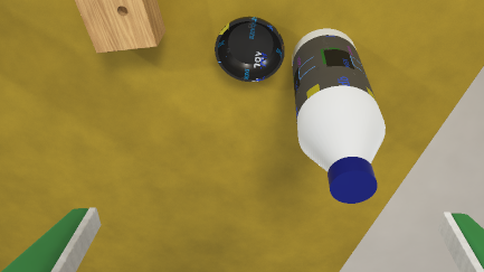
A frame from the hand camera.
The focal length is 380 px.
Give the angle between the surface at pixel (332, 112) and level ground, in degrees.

approx. 61°

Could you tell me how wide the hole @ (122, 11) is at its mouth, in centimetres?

approx. 1 cm

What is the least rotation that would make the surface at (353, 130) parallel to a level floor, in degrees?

approx. 61°

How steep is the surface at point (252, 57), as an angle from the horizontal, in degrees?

approx. 0°

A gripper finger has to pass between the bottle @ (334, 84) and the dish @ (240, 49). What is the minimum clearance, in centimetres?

approx. 1 cm

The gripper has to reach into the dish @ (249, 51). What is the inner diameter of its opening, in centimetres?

approx. 6 cm

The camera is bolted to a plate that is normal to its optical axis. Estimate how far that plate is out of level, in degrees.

approx. 39°

